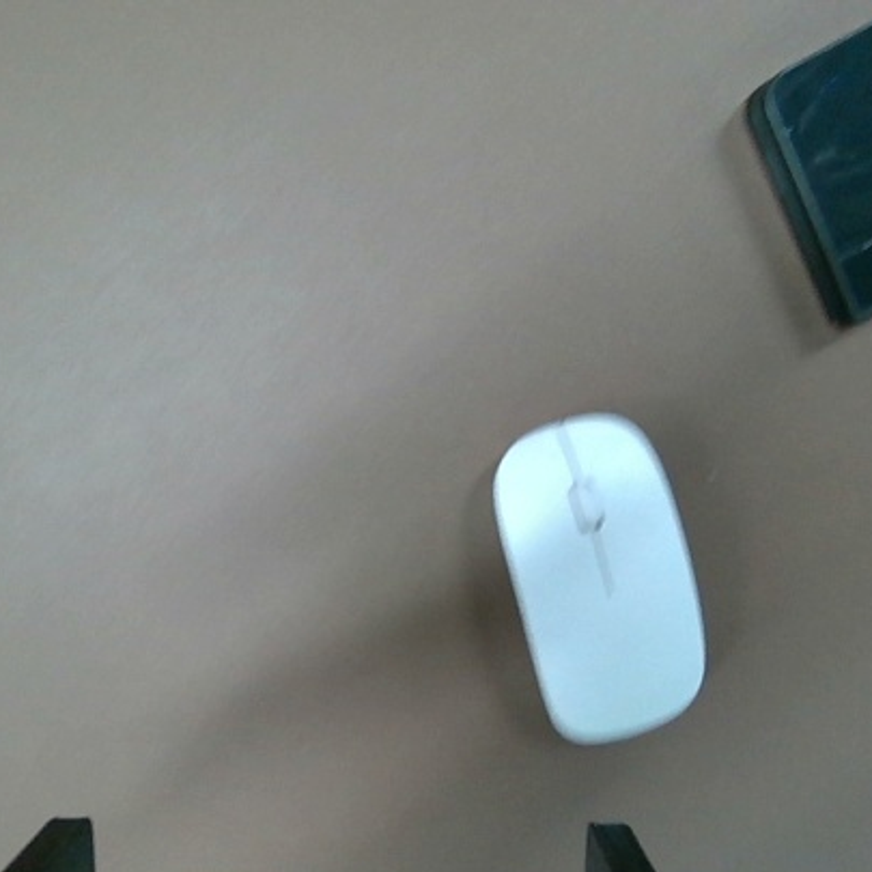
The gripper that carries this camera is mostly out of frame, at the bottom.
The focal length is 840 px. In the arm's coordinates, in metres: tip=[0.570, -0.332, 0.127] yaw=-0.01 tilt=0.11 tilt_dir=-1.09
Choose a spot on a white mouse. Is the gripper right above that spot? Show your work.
White mouse: pixel (599, 578)
Spot straight below the gripper: (344, 633)
Offset right in the picture ≈ 0.085 m
Offset up in the picture ≈ 0.021 m
Picture right, in the arm's axes = (cos(yaw), sin(yaw)) = (cos(-0.01), sin(-0.01)) = (1.000, -0.010)
Picture up, in the arm's axes = (-sin(yaw), cos(yaw)) = (0.010, 1.000)
Move = offset right · picture right + offset up · picture up = 0.085 · (1.000, -0.010) + 0.021 · (0.010, 1.000) = (0.085, 0.020) m
Target = tip + move = (0.570, -0.332) + (0.085, 0.020) = (0.655, -0.312) m
Length of the move = √(0.085² + 0.020²) = 0.087 m
Lined up (within 0.02 m)? 0.087 ≥ 0.02, so no
